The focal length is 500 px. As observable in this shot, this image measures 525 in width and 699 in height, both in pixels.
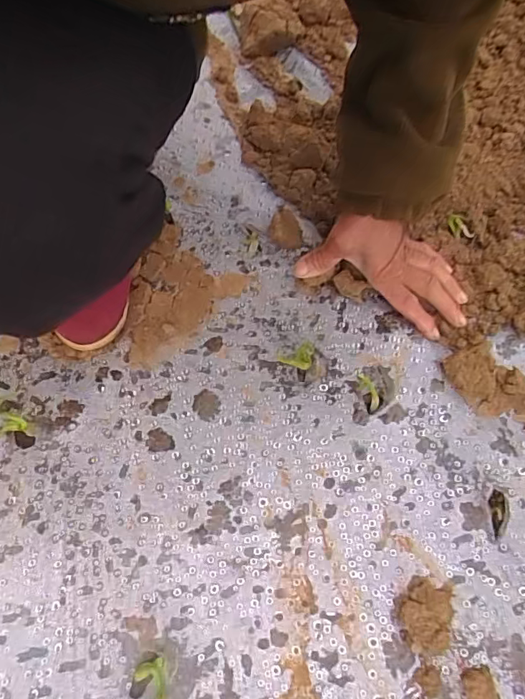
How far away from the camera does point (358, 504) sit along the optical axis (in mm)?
389

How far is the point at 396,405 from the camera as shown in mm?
415

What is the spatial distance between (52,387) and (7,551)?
0.444 feet

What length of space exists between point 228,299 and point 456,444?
0.794ft

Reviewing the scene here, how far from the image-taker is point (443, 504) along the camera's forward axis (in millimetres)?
383

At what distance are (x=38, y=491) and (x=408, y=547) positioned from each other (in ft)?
0.955

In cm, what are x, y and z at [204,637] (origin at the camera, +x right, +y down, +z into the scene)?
(-4.1, 20.3, 34.9)

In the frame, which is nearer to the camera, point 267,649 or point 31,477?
point 267,649

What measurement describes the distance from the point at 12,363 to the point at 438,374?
14.93 inches

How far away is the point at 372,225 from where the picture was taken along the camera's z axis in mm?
426

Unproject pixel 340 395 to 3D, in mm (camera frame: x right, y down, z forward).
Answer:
(67, 39, 426)

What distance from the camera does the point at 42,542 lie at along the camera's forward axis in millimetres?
378

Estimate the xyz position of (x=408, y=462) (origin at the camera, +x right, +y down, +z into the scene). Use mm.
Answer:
(117, 90, 397)

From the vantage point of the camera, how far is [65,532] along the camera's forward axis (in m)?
0.379

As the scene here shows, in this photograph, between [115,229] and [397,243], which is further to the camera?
[397,243]

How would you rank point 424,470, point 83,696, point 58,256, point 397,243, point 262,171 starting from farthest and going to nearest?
point 262,171 > point 397,243 > point 424,470 > point 83,696 > point 58,256

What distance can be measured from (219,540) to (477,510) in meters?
0.197

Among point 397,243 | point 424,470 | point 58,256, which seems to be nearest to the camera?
point 58,256

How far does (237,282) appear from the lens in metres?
0.490

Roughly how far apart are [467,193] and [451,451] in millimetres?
296

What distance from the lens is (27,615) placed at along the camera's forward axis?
0.357 meters

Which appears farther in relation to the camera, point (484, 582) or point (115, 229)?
point (484, 582)

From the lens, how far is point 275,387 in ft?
1.427
